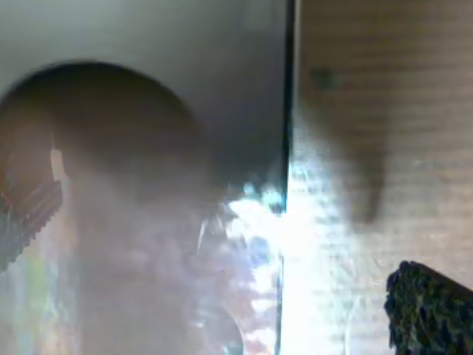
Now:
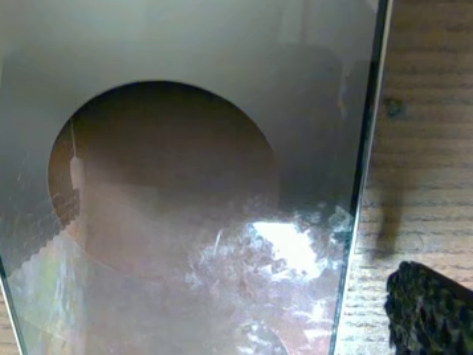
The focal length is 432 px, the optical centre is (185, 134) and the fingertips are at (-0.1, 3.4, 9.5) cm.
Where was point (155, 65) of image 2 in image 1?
[77, 46]
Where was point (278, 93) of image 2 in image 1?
[204, 70]
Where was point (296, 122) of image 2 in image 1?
[224, 99]
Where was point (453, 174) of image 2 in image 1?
[394, 140]
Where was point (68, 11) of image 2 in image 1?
out of view
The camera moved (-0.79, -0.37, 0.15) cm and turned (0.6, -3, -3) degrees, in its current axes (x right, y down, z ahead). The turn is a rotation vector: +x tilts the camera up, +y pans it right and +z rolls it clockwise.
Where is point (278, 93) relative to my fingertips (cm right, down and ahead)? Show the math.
In image 1: (204, 70)
Lens distortion: small
Without the rotation = (204, 70) rotated by (-0.6, 3, 3) degrees = (230, 76)
Parallax in x = 230 - 278 = -48 px
Pixels from centre = 230 - 185 = 45 px
Depth = (focal length * move right - pixels from centre * move ahead) / parallax = (432 * (-0.79) - 45 * 0.15) / (-48) = (-341.28 - 6.75) / (-48) = -348.03 / (-48) = 7.3 cm
Right of the camera = (x - centre x) * depth / focal length = (278 - 185) * 7.3 / 432 = 1.6 cm
Down from the camera = (y - centre y) * depth / focal length = (93 - 134) * 7.3 / 432 = -0.7 cm
From the fingertips = (right, down, depth) - fingertips = (1.6, -0.7, 7.3) - (-0.1, 3.4, 9.5) = (1.7, -4.1, -2.2) cm
Is that point where the fingertips would close? no
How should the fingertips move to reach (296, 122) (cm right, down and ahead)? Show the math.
In image 1: (224, 99)
Lens distortion: small
Without the rotation = (224, 99) rotated by (-0.6, 3, 3) degrees = (249, 106)
Parallax in x = 249 - 296 = -47 px
Pixels from centre = 249 - 185 = 64 px
Depth = (focal length * move right - pixels from centre * move ahead) / parallax = (432 * (-0.79) - 64 * 0.15) / (-47) = (-341.28 - 9.6) / (-47) = -350.88 / (-47) = 7.5 cm
Right of the camera = (x - centre x) * depth / focal length = (296 - 185) * 7.5 / 432 = 1.9 cm
Down from the camera = (y - centre y) * depth / focal length = (122 - 134) * 7.5 / 432 = -0.2 cm
From the fingertips = (right, down, depth) - fingertips = (1.9, -0.2, 7.5) - (-0.1, 3.4, 9.5) = (2.0, -3.6, -2.0) cm
Is that point where the fingertips would close? no
